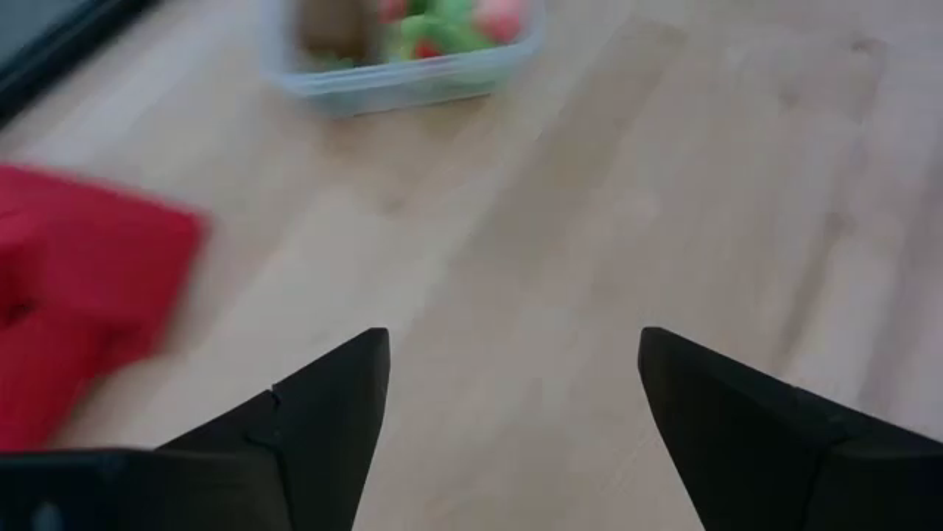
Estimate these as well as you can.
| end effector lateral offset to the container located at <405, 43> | left: 5.4 centimetres |
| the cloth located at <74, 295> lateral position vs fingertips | left: 20.8 centimetres |
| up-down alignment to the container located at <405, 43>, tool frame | up: 8.7 centimetres |
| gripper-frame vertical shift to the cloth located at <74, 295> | down: 3.6 centimetres |
